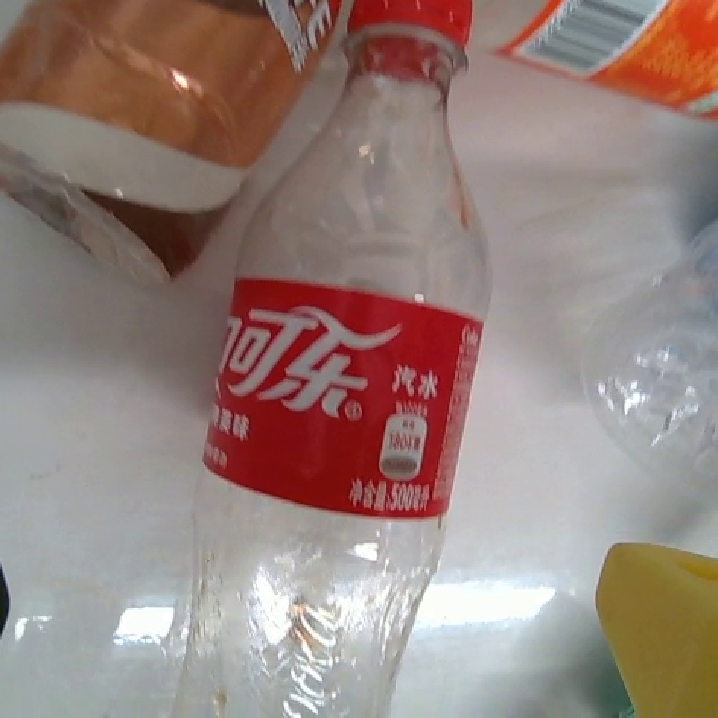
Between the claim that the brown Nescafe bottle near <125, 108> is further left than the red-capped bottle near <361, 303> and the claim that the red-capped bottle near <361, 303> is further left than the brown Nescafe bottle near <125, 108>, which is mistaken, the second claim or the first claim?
The second claim
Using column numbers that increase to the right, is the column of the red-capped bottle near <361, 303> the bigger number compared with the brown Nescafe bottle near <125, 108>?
Yes
